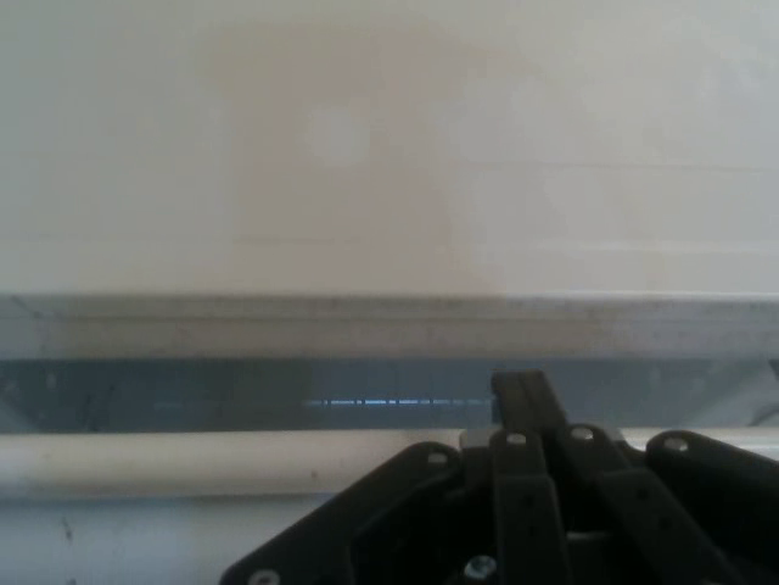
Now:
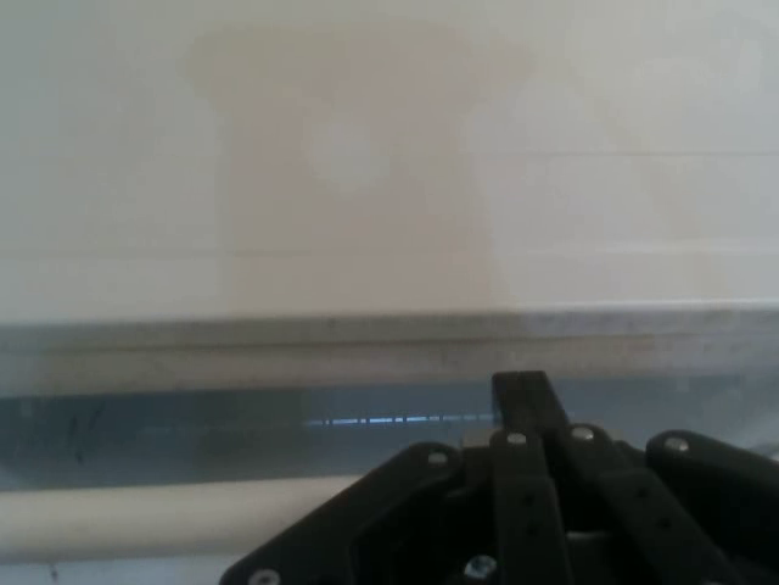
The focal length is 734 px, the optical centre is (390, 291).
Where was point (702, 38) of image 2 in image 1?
[668, 64]
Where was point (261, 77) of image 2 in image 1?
[279, 87]
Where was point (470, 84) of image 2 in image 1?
[461, 99]
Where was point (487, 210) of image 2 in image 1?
[471, 209]
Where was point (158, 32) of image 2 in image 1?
[191, 45]
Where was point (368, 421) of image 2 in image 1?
[363, 402]
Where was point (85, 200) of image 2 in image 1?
[127, 190]
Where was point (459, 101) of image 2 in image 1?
[451, 114]
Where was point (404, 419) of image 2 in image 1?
[397, 402]
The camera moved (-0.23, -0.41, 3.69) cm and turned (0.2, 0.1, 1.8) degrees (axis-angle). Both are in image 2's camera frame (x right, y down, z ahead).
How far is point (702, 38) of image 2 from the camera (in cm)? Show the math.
Match in image 1: (668, 64)
Lens distortion: small
Without the rotation = (668, 64) rotated by (-0.2, -0.1, -1.8) degrees = (659, 58)
Disparity in x = 659 - 702 = -43 px
Pixels from centre = 659 - 390 = 269 px
Depth = (focal length * move right - pixels from centre * move ahead) / disparity = (734 * (-0.23) - 269 * 3.69) / (-43) = (-168.82 - 992.61) / (-43) = -1161.43 / (-43) = 27.0 cm
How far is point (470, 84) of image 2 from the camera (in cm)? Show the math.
Match in image 1: (461, 99)
Lens distortion: small
Without the rotation = (461, 99) rotated by (-0.2, -0.1, -1.8) degrees = (454, 100)
Disparity in x = 454 - 470 = -16 px
Pixels from centre = 454 - 390 = 64 px
Depth = (focal length * move right - pixels from centre * move ahead) / disparity = (734 * (-0.23) - 64 * 3.69) / (-16) = (-168.82 - 236.16) / (-16) = -404.98 / (-16) = 25.3 cm
